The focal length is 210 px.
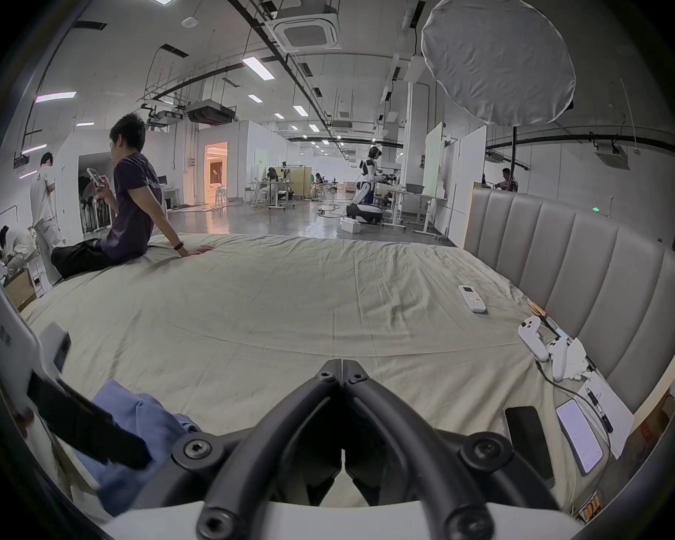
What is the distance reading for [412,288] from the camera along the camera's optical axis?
0.593 metres

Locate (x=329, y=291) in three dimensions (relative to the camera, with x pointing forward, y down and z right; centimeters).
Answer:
(55.5, 5.7, -2.1)

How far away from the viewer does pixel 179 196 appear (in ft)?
18.949

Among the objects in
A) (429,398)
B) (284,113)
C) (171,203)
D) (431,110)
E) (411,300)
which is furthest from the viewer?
(284,113)

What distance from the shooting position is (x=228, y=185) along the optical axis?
6359 mm

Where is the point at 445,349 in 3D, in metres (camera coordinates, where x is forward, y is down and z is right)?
(0.359, 0.156, 0.212)

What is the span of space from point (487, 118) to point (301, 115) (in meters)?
7.616

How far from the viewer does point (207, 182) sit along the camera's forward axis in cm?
634.1

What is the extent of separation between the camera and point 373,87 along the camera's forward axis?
17.213 ft

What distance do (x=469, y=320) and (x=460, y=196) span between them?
3039mm

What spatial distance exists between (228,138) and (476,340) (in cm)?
827.9

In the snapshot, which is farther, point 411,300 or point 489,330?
point 411,300

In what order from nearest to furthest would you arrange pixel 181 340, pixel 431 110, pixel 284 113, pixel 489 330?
pixel 181 340, pixel 489 330, pixel 431 110, pixel 284 113

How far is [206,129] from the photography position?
556.2 cm

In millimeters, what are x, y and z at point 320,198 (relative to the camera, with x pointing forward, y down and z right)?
(6931, -2461, -579)

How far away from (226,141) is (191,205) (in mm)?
2559

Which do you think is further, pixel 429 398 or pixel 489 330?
pixel 489 330

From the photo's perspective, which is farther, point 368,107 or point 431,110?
point 368,107

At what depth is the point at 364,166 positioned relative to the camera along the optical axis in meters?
3.704

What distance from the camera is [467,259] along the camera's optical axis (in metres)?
0.857

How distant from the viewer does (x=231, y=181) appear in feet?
20.740

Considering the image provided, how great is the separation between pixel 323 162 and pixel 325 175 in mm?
497

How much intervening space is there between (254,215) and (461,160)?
4399mm
